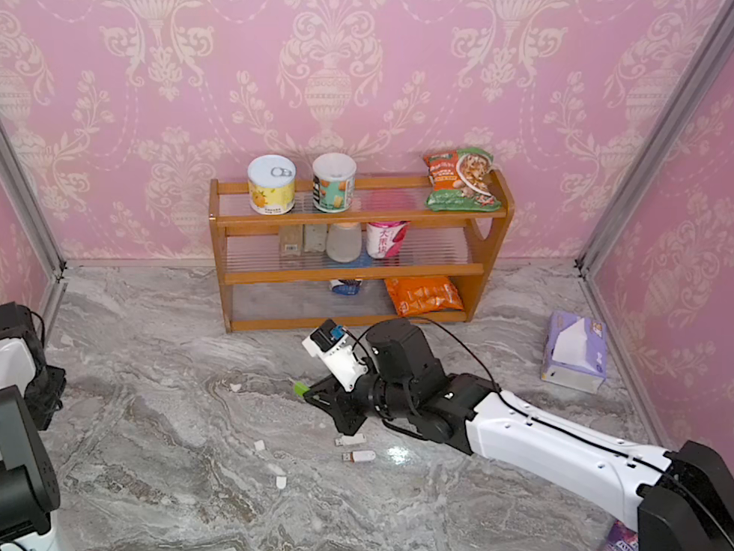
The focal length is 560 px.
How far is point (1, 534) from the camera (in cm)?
52.8
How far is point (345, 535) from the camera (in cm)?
86.3
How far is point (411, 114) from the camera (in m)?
0.983
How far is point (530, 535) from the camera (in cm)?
86.3
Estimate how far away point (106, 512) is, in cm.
88.8
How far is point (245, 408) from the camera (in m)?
1.001
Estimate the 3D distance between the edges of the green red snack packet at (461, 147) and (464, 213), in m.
0.120
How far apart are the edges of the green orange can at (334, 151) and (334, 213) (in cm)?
9.6
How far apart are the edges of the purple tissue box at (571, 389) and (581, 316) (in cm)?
13.6
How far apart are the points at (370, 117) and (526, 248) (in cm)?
50.3
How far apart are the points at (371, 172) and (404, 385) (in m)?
0.557
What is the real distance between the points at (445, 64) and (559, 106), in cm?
23.1
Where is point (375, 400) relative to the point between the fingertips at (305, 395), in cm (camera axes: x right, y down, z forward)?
8.6, -1.0, -11.7
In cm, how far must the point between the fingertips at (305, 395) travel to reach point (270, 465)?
18.2
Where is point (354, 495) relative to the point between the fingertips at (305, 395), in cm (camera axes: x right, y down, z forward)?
8.1, 17.2, 7.7
